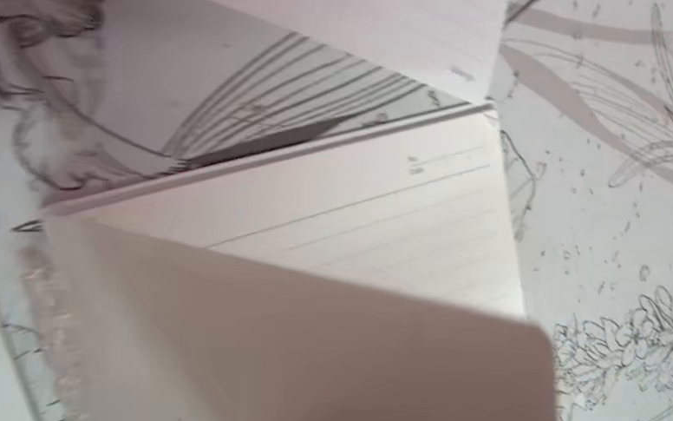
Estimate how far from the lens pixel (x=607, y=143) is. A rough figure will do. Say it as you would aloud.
Twenty-two centimetres.
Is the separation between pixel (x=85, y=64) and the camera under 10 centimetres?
No.
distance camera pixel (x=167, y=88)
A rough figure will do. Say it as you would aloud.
Eighteen centimetres.
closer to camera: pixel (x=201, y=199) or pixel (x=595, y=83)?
Pixel (x=201, y=199).
